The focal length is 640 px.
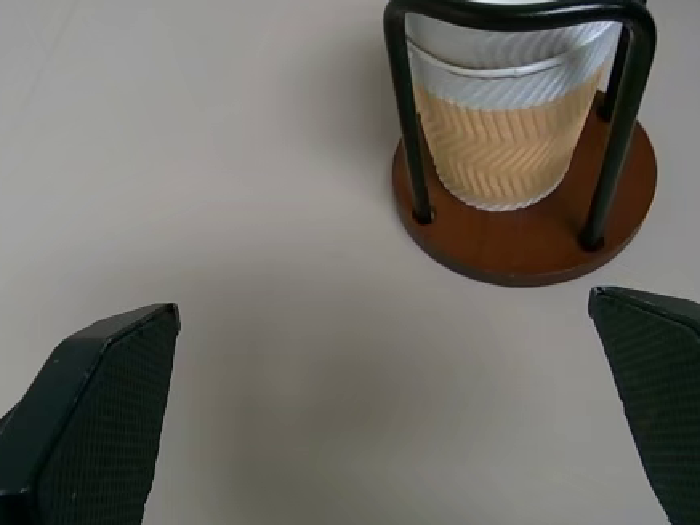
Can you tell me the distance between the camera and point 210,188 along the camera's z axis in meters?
0.284

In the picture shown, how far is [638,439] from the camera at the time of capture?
0.096 meters

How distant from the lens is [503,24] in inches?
6.00

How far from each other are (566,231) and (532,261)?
0.018 meters

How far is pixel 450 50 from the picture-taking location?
0.179 m

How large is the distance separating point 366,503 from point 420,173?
0.377 ft

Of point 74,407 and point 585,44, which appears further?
point 585,44

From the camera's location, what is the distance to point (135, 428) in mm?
83

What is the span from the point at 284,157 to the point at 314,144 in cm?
1.5

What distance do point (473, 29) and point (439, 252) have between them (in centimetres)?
10.1

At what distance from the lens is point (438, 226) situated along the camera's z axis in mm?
255

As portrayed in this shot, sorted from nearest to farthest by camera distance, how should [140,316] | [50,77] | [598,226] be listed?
[140,316]
[598,226]
[50,77]

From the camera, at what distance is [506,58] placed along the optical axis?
0.175m

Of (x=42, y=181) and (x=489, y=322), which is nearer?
(x=489, y=322)

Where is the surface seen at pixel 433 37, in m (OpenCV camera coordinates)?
(0.024, -0.064, 0.178)

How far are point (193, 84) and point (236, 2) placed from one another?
0.059 metres

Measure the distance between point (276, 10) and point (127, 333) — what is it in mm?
283

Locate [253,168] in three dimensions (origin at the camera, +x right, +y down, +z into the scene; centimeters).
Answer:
(-4.4, -4.3, 28.5)

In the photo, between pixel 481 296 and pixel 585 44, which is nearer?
pixel 585 44

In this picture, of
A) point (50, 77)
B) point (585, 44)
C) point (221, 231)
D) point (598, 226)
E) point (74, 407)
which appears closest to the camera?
point (74, 407)

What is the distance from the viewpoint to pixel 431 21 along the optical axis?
0.564 feet

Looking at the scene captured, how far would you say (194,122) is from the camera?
30.3 cm

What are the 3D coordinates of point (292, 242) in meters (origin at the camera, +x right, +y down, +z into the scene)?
(-0.024, -0.009, 0.265)
